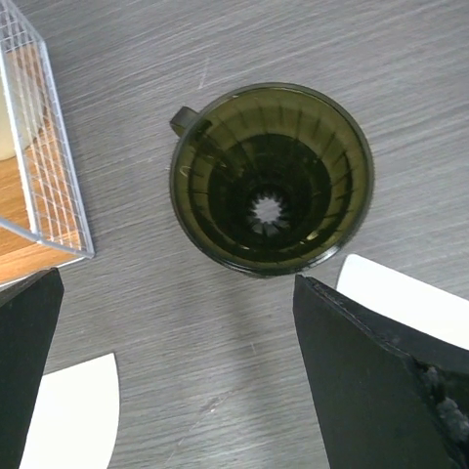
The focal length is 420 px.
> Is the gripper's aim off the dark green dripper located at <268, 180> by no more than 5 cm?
No
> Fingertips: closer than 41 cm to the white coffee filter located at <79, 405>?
Yes
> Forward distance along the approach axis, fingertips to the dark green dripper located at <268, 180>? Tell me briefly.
About 12.8 cm, forward only.
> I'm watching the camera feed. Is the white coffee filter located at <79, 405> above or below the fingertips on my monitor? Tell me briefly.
The white coffee filter located at <79, 405> appears below the fingertips in the photo.
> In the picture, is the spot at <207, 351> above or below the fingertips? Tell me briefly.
The spot at <207, 351> appears below the fingertips in the picture.
